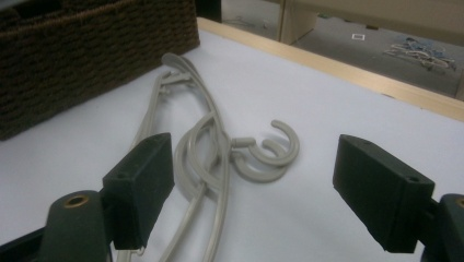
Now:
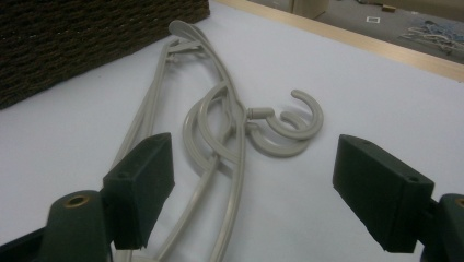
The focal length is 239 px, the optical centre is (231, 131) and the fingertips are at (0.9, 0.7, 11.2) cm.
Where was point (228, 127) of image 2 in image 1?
[214, 155]
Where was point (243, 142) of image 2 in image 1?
[227, 168]
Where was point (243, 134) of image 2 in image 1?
[227, 161]
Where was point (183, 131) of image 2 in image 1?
[174, 160]
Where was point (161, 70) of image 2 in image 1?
[154, 101]
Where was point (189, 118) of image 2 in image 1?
[180, 147]
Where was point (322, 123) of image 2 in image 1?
[298, 151]
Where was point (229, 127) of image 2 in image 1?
[215, 155]
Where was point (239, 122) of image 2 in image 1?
[224, 151]
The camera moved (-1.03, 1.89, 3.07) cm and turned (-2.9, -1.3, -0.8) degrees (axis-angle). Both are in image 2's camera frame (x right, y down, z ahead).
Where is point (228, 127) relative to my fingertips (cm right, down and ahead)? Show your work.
In image 1: (214, 155)
Lens distortion: small
With the camera's turn undone = (214, 155) rotated by (2.9, 1.3, 0.8) degrees = (219, 143)
Parallax in y = 143 - 127 = 16 px
Pixels from centre = 143 - 131 = 12 px
Depth = (focal length * move down - pixels from centre * move ahead) / parallax = (239 * 1.89 - 12 * 3.07) / 16 = (451.71 - 36.84) / 16 = 414.87 / 16 = 25.9 cm
Right of the camera = (x - centre x) * depth / focal length = (228 - 231) * 25.9 / 239 = -0.3 cm
Down from the camera = (y - centre y) * depth / focal length = (127 - 131) * 25.9 / 239 = -0.4 cm
From the fingertips = (right, down, depth) - fingertips = (-0.3, -0.4, 25.9) - (0.9, 0.7, 11.2) = (-1.2, -1.1, 14.7) cm
Between the fingers? no
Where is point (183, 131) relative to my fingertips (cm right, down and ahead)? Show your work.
In image 1: (174, 160)
Lens distortion: small
With the camera's turn undone = (174, 160) rotated by (2.9, 1.3, 0.8) degrees = (180, 147)
Parallax in y = 147 - 131 = 16 px
Pixels from centre = 147 - 131 = 16 px
Depth = (focal length * move down - pixels from centre * move ahead) / parallax = (239 * 1.89 - 16 * 3.07) / 16 = (451.71 - 49.12) / 16 = 402.59 / 16 = 25.2 cm
Right of the camera = (x - centre x) * depth / focal length = (183 - 231) * 25.2 / 239 = -5.1 cm
Down from the camera = (y - centre y) * depth / focal length = (131 - 131) * 25.2 / 239 = 0.0 cm
From the fingertips = (right, down, depth) - fingertips = (-5.1, 0.0, 25.2) - (0.9, 0.7, 11.2) = (-6.0, -0.7, 14.0) cm
Between the fingers? no
